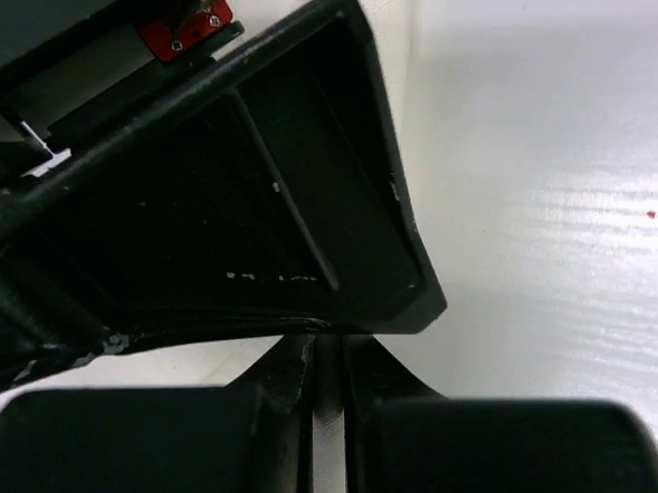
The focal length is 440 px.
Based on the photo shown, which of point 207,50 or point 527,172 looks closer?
point 207,50

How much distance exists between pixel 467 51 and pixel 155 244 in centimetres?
13.0

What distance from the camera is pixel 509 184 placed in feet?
0.470

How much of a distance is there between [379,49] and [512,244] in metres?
0.087

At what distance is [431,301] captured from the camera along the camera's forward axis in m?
0.108

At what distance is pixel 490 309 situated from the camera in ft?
0.467

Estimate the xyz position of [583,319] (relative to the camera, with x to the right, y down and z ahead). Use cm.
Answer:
(7.8, 2.2, 13.1)

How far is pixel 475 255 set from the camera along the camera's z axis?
0.146 metres

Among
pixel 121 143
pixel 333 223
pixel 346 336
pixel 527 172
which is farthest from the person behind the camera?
pixel 527 172

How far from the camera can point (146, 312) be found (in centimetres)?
7.4

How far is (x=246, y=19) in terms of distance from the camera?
191 mm

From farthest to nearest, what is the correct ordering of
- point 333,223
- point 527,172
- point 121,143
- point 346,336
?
point 527,172
point 346,336
point 333,223
point 121,143

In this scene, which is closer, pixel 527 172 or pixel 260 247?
pixel 260 247

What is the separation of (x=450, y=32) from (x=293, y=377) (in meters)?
0.133

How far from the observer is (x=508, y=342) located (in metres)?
0.139

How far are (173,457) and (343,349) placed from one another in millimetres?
74

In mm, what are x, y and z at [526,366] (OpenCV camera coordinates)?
(63, 38, 137)

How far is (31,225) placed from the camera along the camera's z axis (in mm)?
61

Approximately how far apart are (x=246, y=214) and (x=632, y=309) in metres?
0.118

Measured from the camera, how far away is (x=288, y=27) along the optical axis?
0.216 ft

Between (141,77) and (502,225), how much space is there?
0.370ft

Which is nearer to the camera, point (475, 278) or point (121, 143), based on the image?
point (121, 143)

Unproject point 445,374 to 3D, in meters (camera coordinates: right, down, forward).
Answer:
(0.039, 0.043, 0.146)
